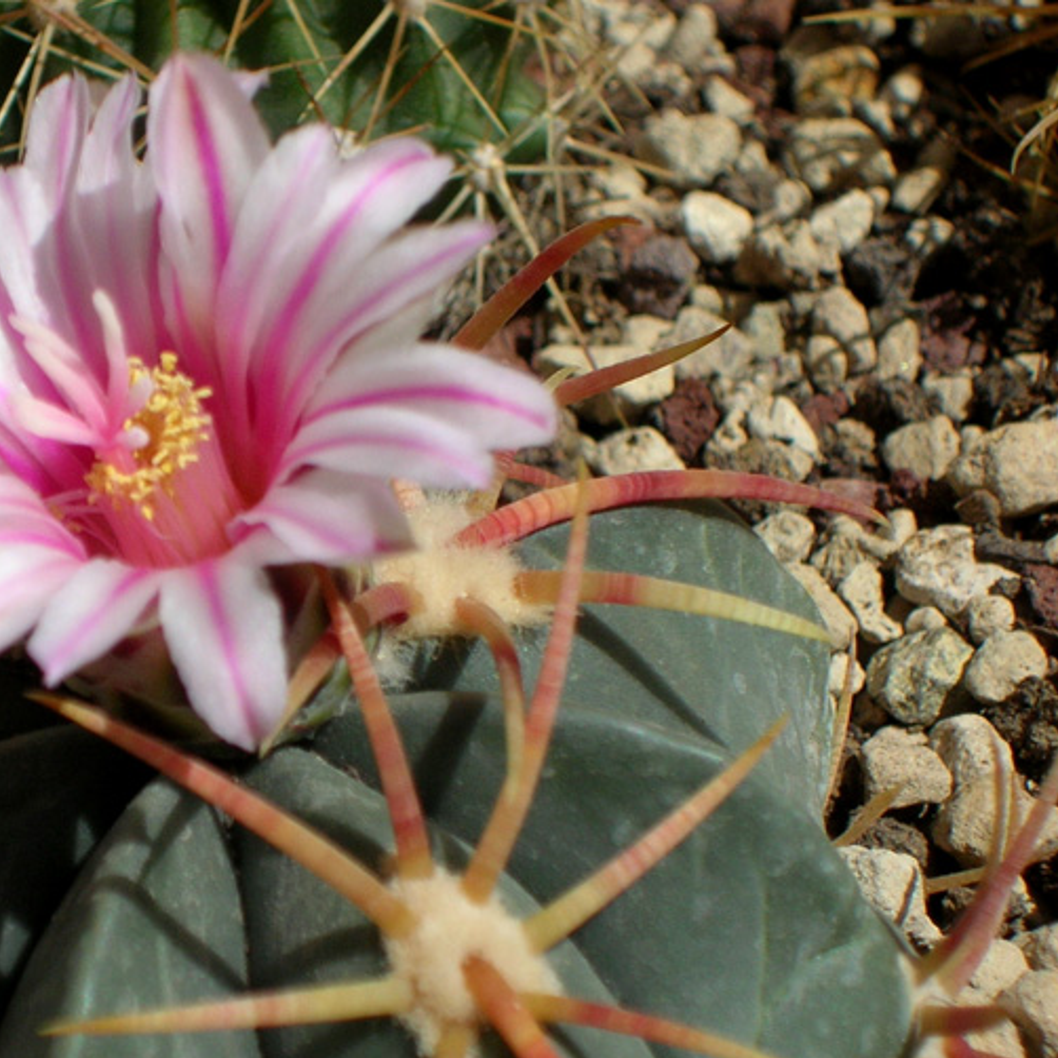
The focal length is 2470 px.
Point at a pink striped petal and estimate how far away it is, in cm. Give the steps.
Location: (201, 171)
Opposite edges: (201, 334), (203, 55)
Size in pixels = √((203 - 201)² + (334 - 55)²) = 279 px
True size ≈ 1.4 cm
Depth = focal length × true size / size in pixels = 2470 × 1.4 / 279 = 12.4 cm
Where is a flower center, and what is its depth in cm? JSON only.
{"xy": [152, 437], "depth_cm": 13.7}
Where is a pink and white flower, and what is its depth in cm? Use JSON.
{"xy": [127, 384], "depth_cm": 13.4}
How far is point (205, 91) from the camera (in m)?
0.125
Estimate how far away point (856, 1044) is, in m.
0.129
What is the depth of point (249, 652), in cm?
11.3
